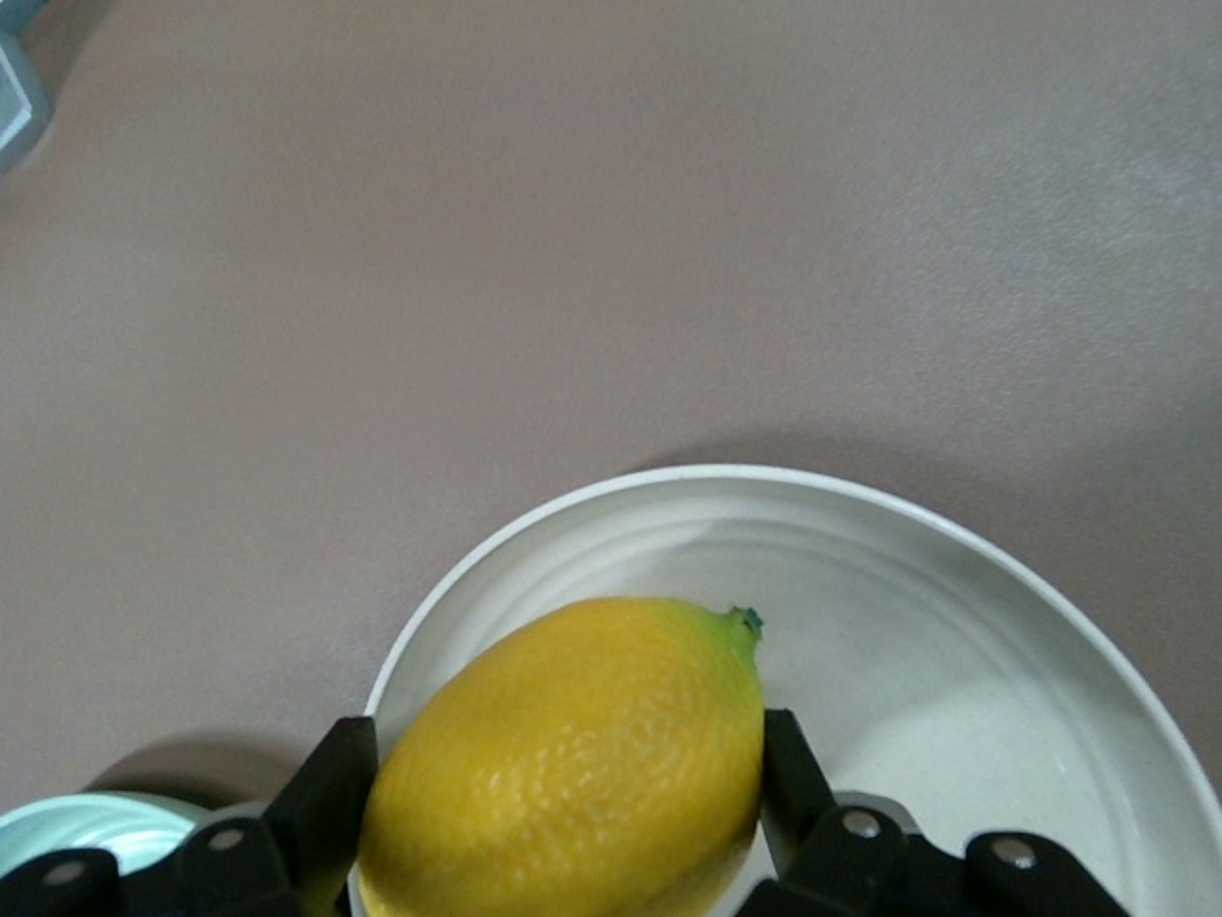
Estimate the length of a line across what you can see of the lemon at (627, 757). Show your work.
Actual size ≈ 6.7 cm
Edges: (386, 757), (760, 757)
Apparent size = 760 - 386 = 374 px
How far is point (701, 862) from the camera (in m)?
0.120
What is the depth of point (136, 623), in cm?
23.3
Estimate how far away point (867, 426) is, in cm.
17.0
